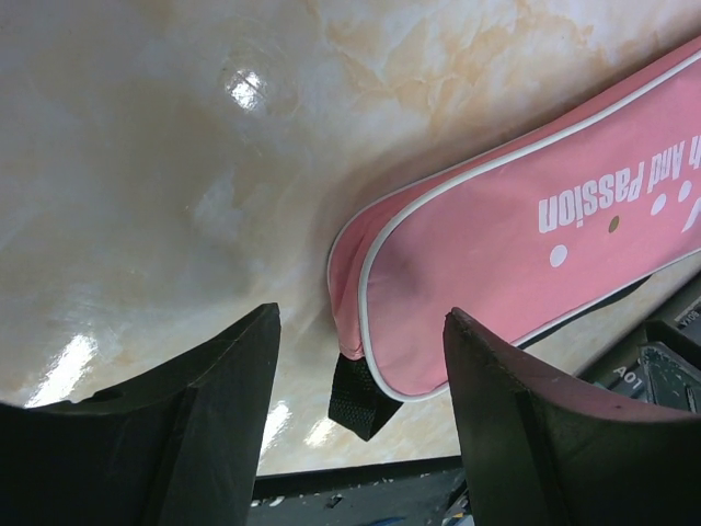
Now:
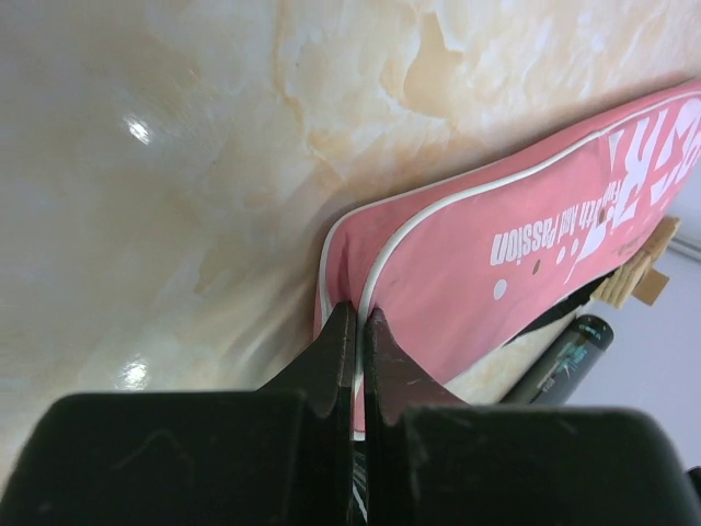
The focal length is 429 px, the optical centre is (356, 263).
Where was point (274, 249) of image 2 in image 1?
[311, 160]
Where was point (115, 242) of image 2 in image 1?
[142, 157]
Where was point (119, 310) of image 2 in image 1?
[162, 224]
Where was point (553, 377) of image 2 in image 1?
[696, 310]
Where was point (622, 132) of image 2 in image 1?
out of view
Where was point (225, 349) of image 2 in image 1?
[276, 264]
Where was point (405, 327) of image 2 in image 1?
[465, 240]
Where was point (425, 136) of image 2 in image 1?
[481, 18]
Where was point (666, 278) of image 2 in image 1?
out of view
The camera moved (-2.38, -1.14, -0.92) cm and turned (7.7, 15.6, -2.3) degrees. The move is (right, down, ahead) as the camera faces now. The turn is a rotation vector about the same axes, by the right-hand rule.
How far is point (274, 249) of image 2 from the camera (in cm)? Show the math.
Match in image 1: (311, 160)
Lens distortion: small
With the camera's turn undone = (311, 160) rotated by (-7.7, -15.6, 2.3) degrees = (192, 211)
Parallax in x = 192 - 274 = -82 px
Pixels from centre = 192 - 356 = -164 px
Depth = (focal length * move right - pixels from centre * move ahead) / parallax = (429 * (-2.38) - (-164) * (-0.92)) / (-82) = (-1021.02 - 150.88) / (-82) = -1171.9 / (-82) = 14.3 cm
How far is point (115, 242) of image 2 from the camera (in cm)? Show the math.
Match in image 1: (142, 157)
Lens distortion: small
With the camera's turn undone = (142, 157) rotated by (-7.7, -15.6, 2.3) degrees = (-18, 190)
Parallax in x = -18 - 115 = -133 px
Pixels from centre = -18 - 356 = -374 px
Depth = (focal length * move right - pixels from centre * move ahead) / parallax = (429 * (-2.38) - (-374) * (-0.92)) / (-133) = (-1021.02 - 344.08) / (-133) = -1365.1 / (-133) = 10.3 cm
